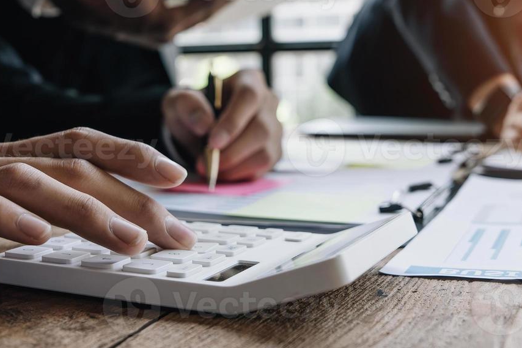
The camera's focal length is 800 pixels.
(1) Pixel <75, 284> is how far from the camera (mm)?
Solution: around 383 mm
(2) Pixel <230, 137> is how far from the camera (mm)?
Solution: around 670 mm
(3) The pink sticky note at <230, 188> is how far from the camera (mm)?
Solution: around 661 mm
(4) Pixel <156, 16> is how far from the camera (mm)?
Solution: around 806 mm
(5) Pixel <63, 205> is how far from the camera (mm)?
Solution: around 396 mm
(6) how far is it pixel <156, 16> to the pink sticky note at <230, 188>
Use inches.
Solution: around 9.1 in
